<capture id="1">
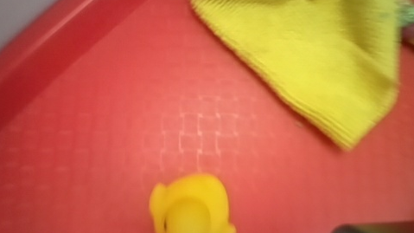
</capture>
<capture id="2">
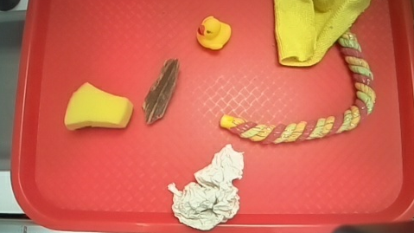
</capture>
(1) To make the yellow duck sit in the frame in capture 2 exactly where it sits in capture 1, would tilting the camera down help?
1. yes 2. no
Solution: 2
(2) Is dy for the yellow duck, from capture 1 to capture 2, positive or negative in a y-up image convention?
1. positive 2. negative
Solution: 1
